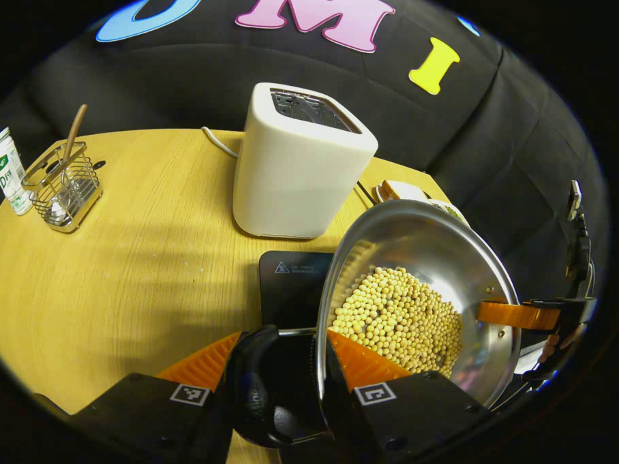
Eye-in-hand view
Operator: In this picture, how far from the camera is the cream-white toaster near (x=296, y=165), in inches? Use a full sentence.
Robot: The camera sees the cream-white toaster near (x=296, y=165) at a depth of 7.0 in.
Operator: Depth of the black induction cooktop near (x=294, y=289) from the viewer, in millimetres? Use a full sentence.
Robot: From the lens, the black induction cooktop near (x=294, y=289) is about 186 mm away.
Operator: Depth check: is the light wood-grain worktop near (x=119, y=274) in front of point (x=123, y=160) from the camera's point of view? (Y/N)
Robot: Y
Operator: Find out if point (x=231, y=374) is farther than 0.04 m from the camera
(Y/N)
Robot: Y
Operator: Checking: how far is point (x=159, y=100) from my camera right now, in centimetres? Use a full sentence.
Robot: The range from the camera to point (x=159, y=100) is 35.7 cm.
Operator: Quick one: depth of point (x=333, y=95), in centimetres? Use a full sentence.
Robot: Along the camera's viewing axis, point (x=333, y=95) is 48.5 cm out.
